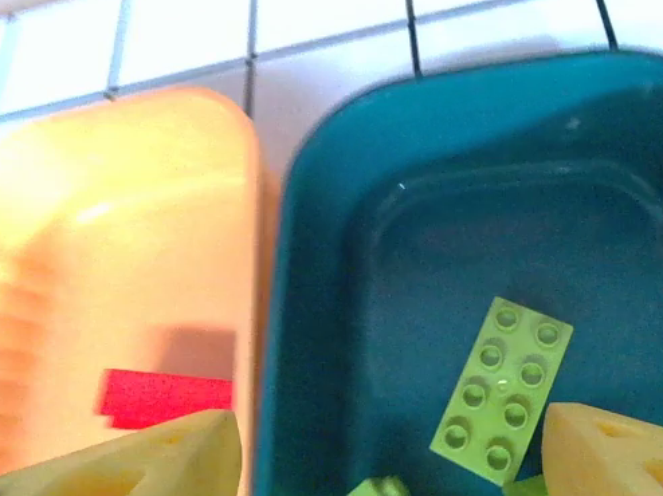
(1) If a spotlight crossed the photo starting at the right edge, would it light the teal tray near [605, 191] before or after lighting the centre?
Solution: before
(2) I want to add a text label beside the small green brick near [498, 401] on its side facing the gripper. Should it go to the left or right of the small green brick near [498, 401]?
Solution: left
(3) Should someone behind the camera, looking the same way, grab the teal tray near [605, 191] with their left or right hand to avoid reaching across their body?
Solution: right
